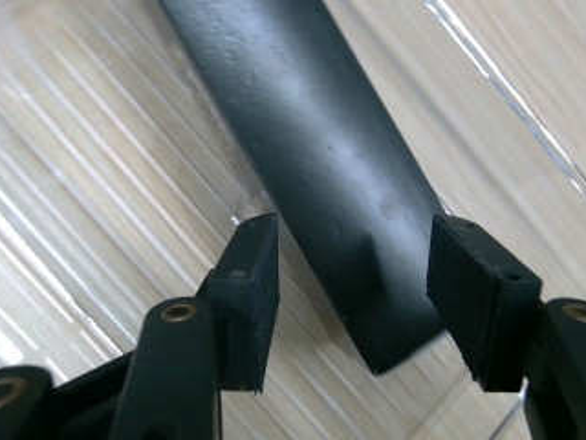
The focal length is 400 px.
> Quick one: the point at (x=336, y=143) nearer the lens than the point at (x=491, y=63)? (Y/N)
Y.
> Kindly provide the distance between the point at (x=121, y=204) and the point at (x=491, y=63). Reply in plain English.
Between the point at (x=121, y=204) and the point at (x=491, y=63), the distance is 202 mm.
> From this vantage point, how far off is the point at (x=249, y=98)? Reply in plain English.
The camera sees the point at (x=249, y=98) at a depth of 144 mm.
